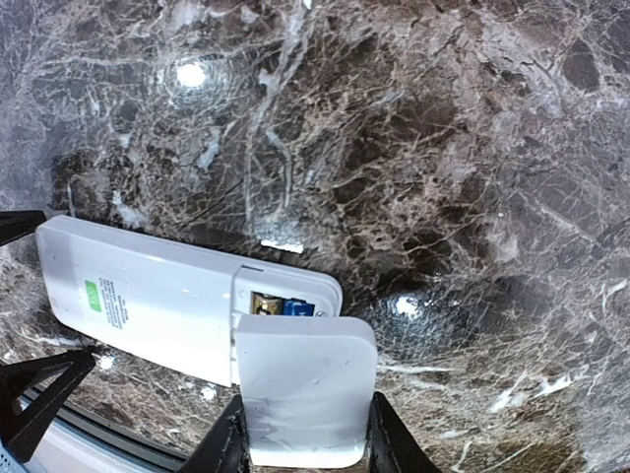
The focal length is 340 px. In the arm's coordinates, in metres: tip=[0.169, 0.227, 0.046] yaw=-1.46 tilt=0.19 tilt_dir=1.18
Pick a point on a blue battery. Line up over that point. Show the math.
Blue battery: at (296, 307)
Spot straight below the gripper: (307, 408)
Error right in the image ≈ -0.008 m
Error up in the image ≈ 0.022 m
Image right, in the arm's axes = (cos(yaw), sin(yaw)) = (cos(-1.46), sin(-1.46)) = (0.111, -0.994)
Image up, in the arm's axes = (-sin(yaw), cos(yaw)) = (0.994, 0.111)
Move = error right × image right + error up × image up = -0.008 × (0.111, -0.994) + 0.022 × (0.994, 0.111) = (0.021, 0.010) m
New position = tip + move = (0.169, 0.227) + (0.021, 0.010) = (0.190, 0.237) m
Length of the move = √(0.021² + 0.010²) = 0.023 m
Lined up already (within 0.02 m)? 0.023 ≥ 0.02, so no
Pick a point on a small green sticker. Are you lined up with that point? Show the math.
Small green sticker: at (93, 291)
Spot straight below the gripper: (307, 408)
Error right in the image ≈ -0.095 m
Error up in the image ≈ 0.019 m
Image right, in the arm's axes = (cos(yaw), sin(yaw)) = (cos(-1.46), sin(-1.46)) = (0.111, -0.994)
Image up, in the arm's axes = (-sin(yaw), cos(yaw)) = (0.994, 0.111)
Move = error right × image right + error up × image up = -0.095 × (0.111, -0.994) + 0.019 × (0.994, 0.111) = (0.008, 0.097) m
New position = tip + move = (0.169, 0.227) + (0.008, 0.097) = (0.177, 0.324) m
Length of the move = √(0.008² + 0.097²) = 0.097 m
Lined up (within 0.02 m)? 0.097 ≥ 0.02, so no
